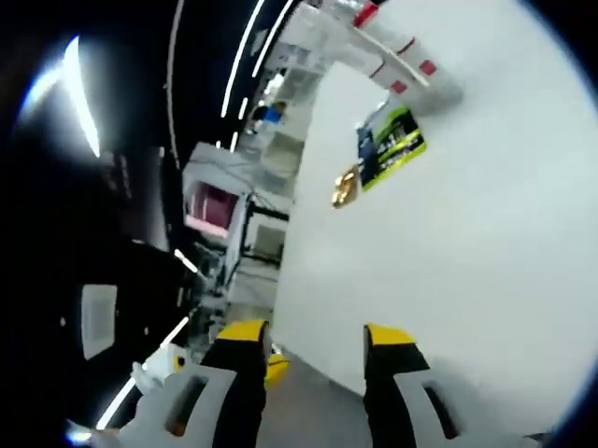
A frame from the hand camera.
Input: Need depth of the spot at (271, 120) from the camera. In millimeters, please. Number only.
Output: 2526
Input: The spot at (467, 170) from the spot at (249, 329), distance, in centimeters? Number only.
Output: 19.6
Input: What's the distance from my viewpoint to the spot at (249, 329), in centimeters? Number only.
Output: 8.9
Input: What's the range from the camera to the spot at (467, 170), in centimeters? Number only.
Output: 12.3
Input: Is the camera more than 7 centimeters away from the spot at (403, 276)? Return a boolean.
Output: True
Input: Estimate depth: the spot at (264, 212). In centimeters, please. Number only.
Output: 84.0
